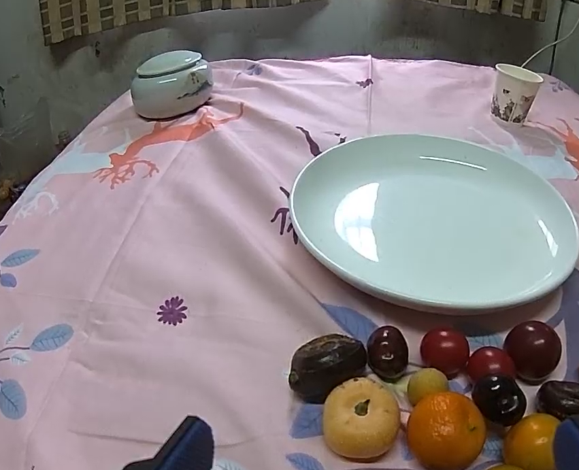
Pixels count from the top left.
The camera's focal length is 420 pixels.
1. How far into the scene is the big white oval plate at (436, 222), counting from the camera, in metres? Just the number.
0.360
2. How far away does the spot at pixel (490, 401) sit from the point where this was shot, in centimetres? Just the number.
19.0
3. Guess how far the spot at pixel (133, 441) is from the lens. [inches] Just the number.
9.0
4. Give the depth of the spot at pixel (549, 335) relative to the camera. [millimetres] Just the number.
223
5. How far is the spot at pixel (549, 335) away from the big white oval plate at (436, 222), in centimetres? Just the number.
16.0
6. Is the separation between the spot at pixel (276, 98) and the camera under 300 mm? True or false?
False.
